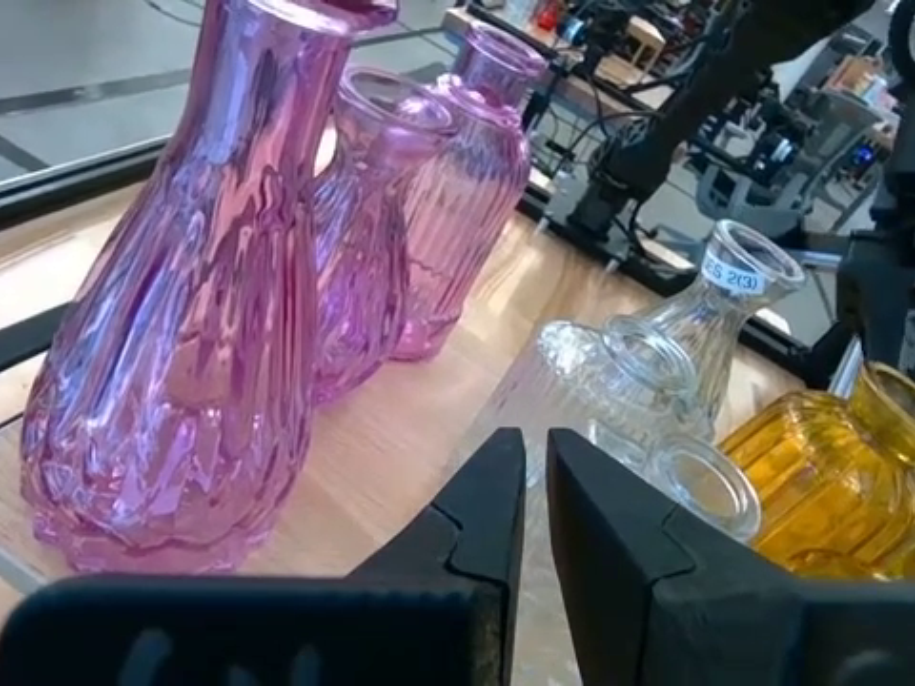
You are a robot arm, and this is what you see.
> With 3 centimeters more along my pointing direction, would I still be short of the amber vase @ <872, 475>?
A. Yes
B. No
A. Yes
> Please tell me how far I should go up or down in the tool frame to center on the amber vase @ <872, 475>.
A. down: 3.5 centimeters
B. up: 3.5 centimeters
A. down: 3.5 centimeters
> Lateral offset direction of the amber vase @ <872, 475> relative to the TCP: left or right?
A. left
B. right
B. right
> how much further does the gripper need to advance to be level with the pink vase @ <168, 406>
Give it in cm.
2.3 centimeters
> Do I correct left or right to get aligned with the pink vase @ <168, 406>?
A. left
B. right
A. left
